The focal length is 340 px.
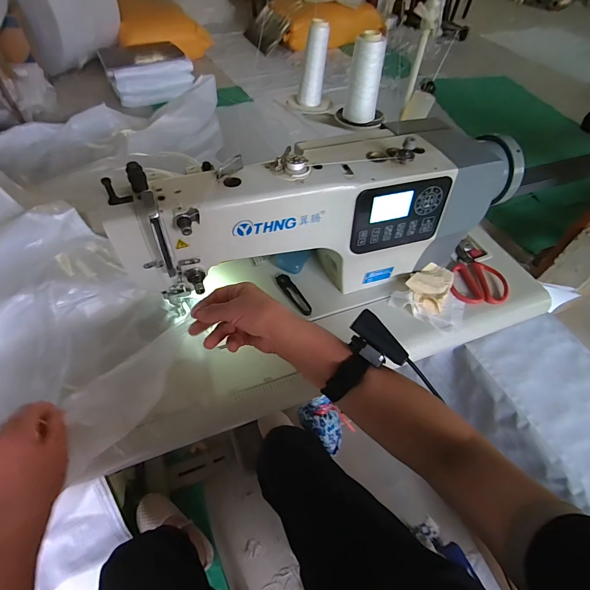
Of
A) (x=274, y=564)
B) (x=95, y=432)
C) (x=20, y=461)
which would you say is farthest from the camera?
(x=274, y=564)

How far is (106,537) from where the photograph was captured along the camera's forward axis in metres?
0.80

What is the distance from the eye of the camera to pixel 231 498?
106.6 centimetres

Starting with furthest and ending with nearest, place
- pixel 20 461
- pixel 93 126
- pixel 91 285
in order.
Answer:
pixel 93 126, pixel 91 285, pixel 20 461

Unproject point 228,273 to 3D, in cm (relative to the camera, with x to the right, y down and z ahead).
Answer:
(-12.3, -4.1, 62.9)

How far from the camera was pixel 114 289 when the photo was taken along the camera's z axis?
0.56 meters

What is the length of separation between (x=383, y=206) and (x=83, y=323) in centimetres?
48.0

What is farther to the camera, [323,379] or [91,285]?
[91,285]

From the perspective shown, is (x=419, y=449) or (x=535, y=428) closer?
(x=419, y=449)

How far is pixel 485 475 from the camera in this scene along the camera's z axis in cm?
31.6

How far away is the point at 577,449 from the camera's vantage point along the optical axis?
0.65m

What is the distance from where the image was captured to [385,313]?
0.59 meters

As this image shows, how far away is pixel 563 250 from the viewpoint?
136.5 cm

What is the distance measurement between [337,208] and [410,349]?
275 millimetres

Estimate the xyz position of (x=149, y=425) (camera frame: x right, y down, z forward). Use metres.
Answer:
(-0.194, 0.173, 0.454)

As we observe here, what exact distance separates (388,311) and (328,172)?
0.882 feet

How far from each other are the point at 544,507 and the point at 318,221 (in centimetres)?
36.4

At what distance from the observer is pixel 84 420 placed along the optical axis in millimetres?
411

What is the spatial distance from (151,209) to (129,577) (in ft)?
1.88

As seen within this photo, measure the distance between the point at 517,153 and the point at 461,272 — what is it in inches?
8.54

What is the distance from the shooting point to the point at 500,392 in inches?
29.24

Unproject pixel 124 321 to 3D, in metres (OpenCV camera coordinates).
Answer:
(-0.271, 0.042, 0.543)

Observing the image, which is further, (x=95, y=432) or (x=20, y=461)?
(x=95, y=432)
